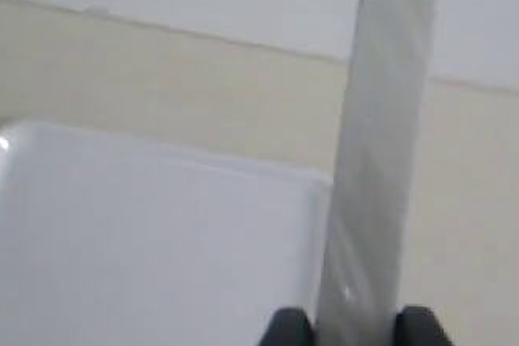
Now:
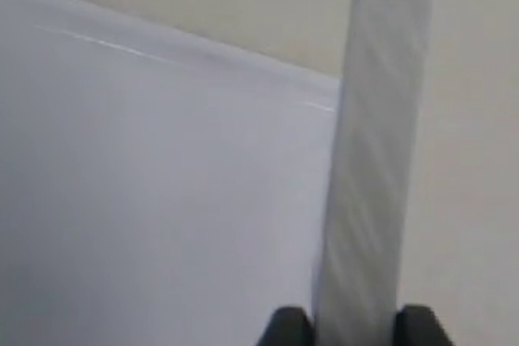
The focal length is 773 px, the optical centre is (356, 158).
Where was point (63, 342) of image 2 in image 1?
[130, 335]
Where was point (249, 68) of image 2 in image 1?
[239, 167]
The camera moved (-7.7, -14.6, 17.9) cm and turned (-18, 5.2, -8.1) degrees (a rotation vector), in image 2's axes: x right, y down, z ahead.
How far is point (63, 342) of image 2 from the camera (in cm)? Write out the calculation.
Same point in image 1: (130, 335)
Lens distortion: small
Without the rotation = (130, 335) rotated by (18, -5.2, 8.1) degrees = (49, 52)
Disparity in y = 52 − 342 = -290 px
Pixels from centre = 52 − 158 = -106 px
Depth = (focal length × move down − pixels from centre × move ahead) / disparity = (773 × (-14.6) − (-106) × 17.9) / (-290) = (-11285.8 − (-1897.4)) / (-290) = -9388.4 / (-290) = 32.4 cm
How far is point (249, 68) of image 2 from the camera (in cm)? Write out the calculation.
Same point in image 1: (239, 167)
Lens distortion: small
Without the rotation = (239, 167) rotated by (18, -5.2, 8.1) degrees = (176, -108)
Disparity in y = -108 − 68 = -176 px
Pixels from centre = -108 − 158 = -266 px
Depth = (focal length × move down − pixels from centre × move ahead) / disparity = (773 × (-14.6) − (-266) × 17.9) / (-176) = (-11285.8 − (-4761.4)) / (-176) = -6524.4 / (-176) = 37.1 cm
